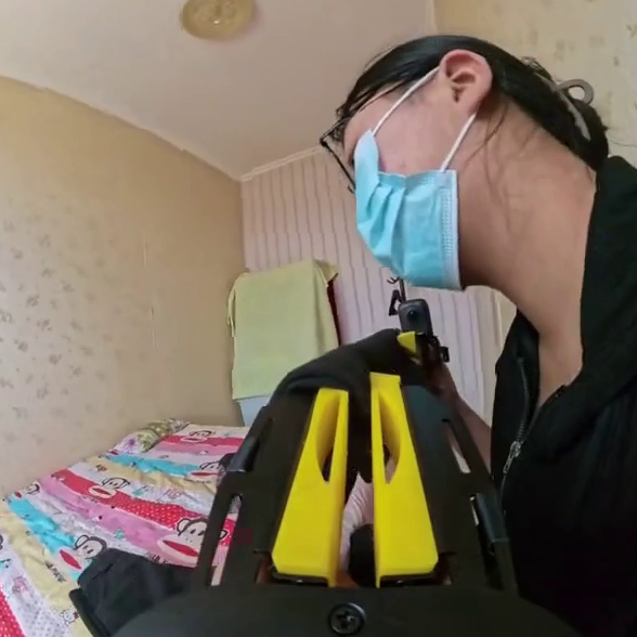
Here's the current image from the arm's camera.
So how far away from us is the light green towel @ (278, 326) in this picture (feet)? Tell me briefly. 9.3ft or so.
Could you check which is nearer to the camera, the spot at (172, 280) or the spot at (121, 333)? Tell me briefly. The spot at (121, 333) is closer.
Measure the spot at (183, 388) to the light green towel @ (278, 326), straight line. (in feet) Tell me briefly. About 3.3ft, straight-line.
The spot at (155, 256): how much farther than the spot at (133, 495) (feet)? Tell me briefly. Estimated 4.0ft.
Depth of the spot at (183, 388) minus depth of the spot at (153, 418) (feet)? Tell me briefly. It's 1.1ft farther away.
